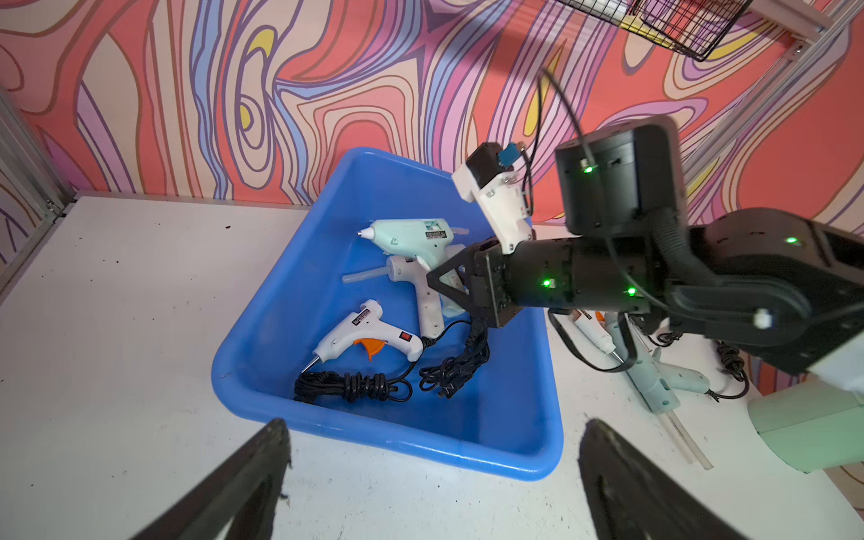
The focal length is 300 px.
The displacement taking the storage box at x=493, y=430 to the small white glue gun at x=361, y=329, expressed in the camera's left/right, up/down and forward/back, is 16 cm to the left, 10 cm up and 4 cm forward.
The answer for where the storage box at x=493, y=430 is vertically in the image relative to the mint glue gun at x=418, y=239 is down.
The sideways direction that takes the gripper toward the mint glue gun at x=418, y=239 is left.
